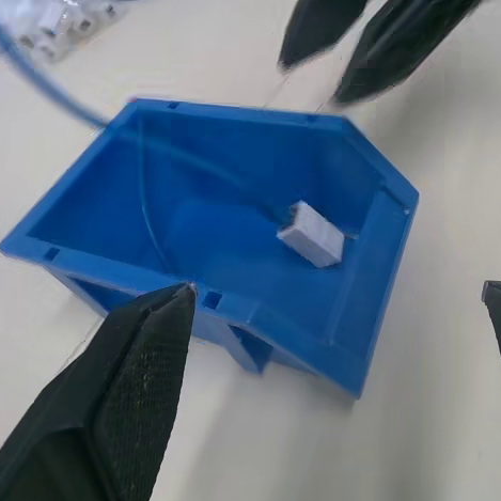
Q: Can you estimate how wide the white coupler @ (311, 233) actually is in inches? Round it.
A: 1in
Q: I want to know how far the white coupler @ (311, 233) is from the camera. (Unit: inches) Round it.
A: 9in
